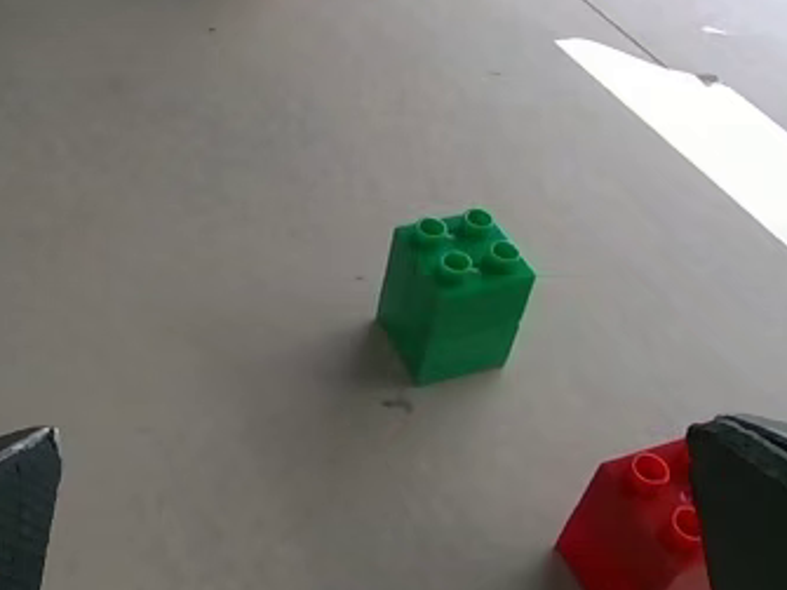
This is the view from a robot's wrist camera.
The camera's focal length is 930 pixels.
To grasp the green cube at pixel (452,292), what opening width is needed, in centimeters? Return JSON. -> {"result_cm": 5.0}
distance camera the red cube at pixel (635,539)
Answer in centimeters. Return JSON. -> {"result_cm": 20.7}
